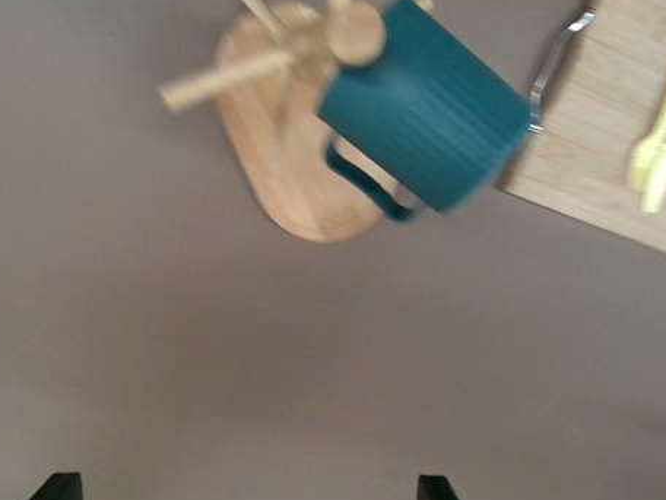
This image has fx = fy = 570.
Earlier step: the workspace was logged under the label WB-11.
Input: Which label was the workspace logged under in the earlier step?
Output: The workspace was logged under the label WB-11.
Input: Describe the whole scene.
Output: A teal mug with a handle is at a wooden stand with pegs and a rounded base, on a plain grey-brown surface. At the right is part of a wooden board or tray with a metal handle and something yellow on it. Two dark gripper tips show at the bottom edge.
Input: So is the point at (50, 246) further from the camera than 0.31 m, would you say? (yes/no)
Output: Yes.
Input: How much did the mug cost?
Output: Can't tell from the photo.
Input: Work out how far the cup at (433, 97) is from the camera's viewpoint.
Output: 0.285 m.
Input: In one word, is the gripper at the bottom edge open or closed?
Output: Open
